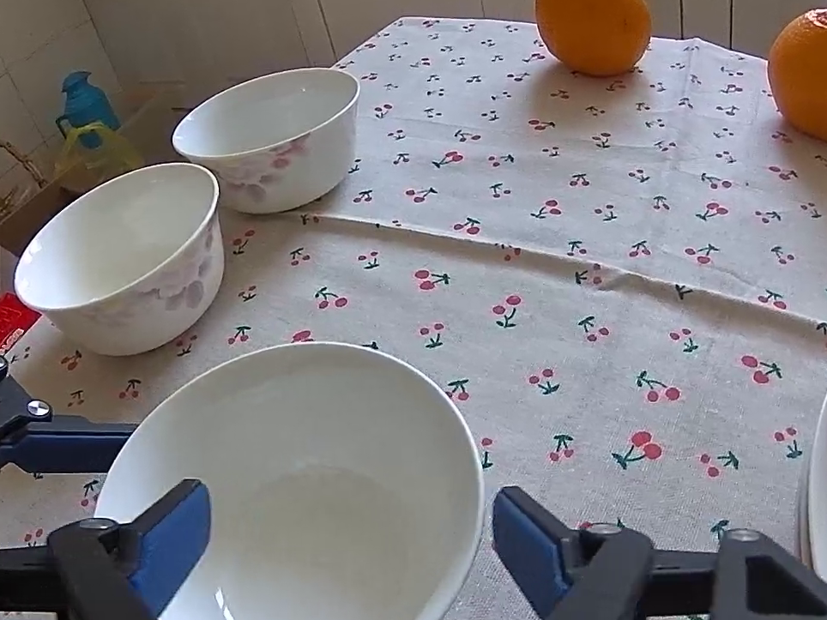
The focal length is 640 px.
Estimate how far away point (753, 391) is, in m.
0.207
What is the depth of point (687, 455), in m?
0.198
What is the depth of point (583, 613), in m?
0.069
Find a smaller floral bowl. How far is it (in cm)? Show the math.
Location: (296, 145)
Edges: (198, 163), (354, 122)
Size in pixels = sqrt((354 - 198)^2 + (163 - 122)^2) = 161 px
Physical size ≈ 8.3 cm
Depth = focal length * physical size / size in pixels = 640 * 8.3 / 161 = 33.0 cm
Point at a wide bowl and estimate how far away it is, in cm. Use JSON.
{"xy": [339, 466], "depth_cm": 17.7}
